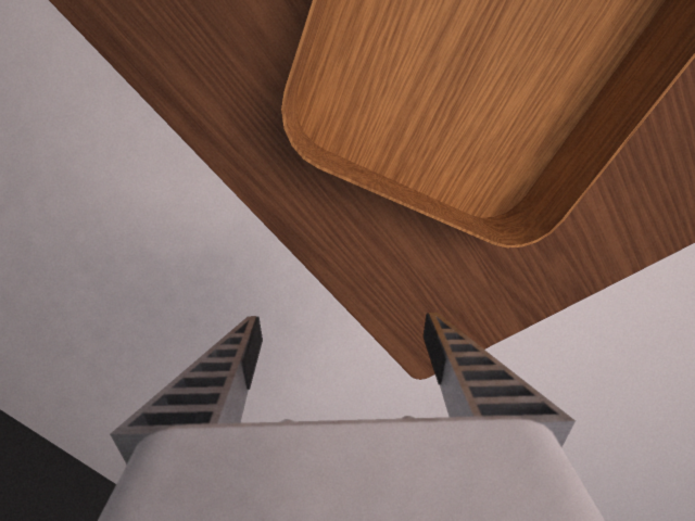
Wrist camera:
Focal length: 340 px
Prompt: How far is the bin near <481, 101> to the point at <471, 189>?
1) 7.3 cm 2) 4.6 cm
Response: 1

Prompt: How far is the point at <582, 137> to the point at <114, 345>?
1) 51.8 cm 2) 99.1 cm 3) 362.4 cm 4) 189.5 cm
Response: 1

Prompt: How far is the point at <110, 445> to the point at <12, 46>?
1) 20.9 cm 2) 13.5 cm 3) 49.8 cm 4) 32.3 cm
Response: 3

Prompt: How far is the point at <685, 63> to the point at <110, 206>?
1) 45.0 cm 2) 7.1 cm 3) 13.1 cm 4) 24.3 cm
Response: 1

